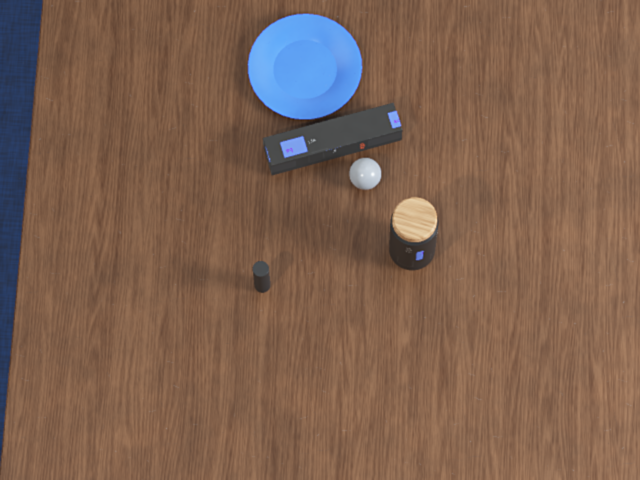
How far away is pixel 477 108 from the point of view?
3.21 metres

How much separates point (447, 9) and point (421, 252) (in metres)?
0.39

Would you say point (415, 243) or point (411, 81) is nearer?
point (415, 243)

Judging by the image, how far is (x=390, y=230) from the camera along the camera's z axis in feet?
10.03

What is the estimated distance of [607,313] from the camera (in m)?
3.12

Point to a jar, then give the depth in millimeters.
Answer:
[413, 234], 3017 millimeters

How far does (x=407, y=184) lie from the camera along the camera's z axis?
3.18 meters

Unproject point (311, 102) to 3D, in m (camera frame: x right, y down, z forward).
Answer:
(-0.012, -0.189, 3.209)

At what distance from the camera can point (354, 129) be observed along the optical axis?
316.1cm

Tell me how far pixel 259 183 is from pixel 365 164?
5.92 inches

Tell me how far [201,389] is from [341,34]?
1.761ft

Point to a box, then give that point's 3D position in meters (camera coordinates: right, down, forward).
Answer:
[332,138], at (0.017, -0.137, 3.157)

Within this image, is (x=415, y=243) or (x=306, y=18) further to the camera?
(x=306, y=18)

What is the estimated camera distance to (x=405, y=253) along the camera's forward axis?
307.0 cm

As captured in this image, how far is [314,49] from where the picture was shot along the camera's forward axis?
10.625 ft

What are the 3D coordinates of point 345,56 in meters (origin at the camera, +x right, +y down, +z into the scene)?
(0.035, -0.253, 3.228)

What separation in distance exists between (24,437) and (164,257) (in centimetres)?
30.6

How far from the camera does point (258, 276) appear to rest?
3063 millimetres
